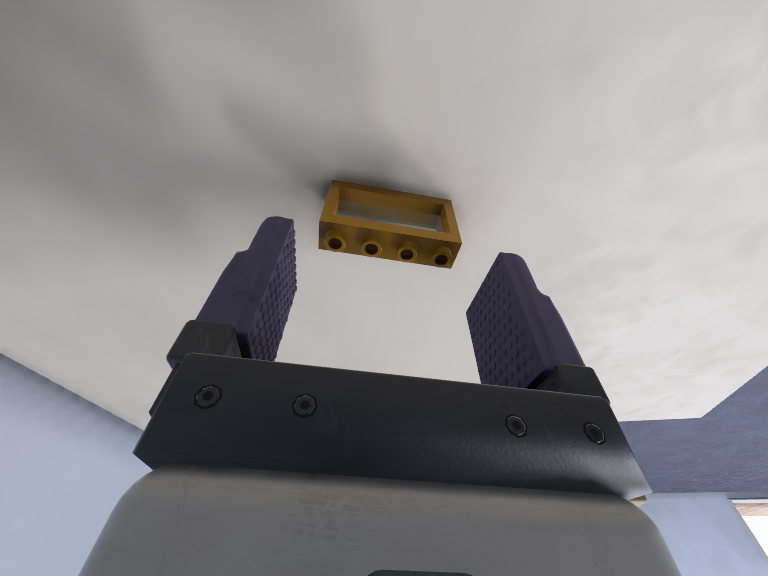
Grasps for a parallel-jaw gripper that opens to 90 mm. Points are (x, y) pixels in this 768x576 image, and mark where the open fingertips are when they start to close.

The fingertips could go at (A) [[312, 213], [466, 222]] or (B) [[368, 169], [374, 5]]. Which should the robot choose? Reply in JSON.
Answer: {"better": "A", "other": "misses"}

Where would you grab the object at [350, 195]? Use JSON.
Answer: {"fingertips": [[315, 241], [475, 179]]}

